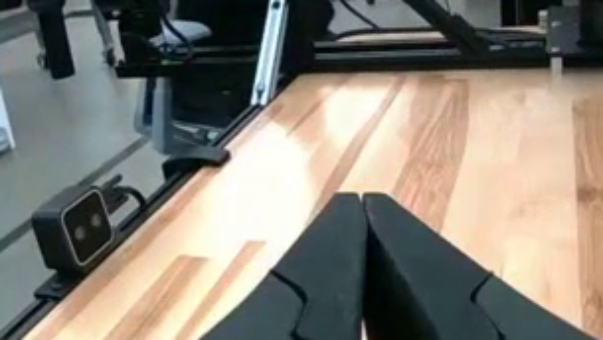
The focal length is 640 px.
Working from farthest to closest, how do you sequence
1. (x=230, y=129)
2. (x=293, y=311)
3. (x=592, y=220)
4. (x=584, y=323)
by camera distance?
1. (x=230, y=129)
2. (x=592, y=220)
3. (x=584, y=323)
4. (x=293, y=311)

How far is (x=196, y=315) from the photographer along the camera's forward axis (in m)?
0.402

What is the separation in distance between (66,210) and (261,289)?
0.398m

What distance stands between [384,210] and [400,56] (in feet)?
2.286

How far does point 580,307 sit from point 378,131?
0.293m

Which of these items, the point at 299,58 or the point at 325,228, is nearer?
the point at 325,228

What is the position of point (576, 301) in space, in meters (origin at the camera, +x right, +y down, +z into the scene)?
(0.154, 0.073, 0.367)

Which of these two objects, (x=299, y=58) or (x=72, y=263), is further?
(x=299, y=58)

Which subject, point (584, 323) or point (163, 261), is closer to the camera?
point (584, 323)

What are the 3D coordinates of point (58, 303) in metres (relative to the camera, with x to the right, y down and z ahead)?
(-0.161, 0.087, 0.434)

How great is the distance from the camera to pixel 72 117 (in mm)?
3427

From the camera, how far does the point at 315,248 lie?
0.083m

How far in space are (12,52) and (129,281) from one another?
493.2cm

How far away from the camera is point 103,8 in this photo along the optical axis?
0.880m

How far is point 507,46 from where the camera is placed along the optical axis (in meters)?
0.724

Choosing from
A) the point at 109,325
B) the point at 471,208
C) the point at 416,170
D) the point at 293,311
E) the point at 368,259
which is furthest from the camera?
the point at 416,170

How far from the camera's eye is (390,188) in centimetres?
51.4

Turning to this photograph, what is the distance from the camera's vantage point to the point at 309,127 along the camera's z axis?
650 millimetres

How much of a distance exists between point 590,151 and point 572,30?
0.271m

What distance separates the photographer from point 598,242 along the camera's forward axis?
413mm

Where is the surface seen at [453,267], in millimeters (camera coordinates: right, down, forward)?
(18, 11, 77)

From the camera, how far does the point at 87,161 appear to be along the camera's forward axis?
9.422 ft

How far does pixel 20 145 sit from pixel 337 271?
11.095 feet
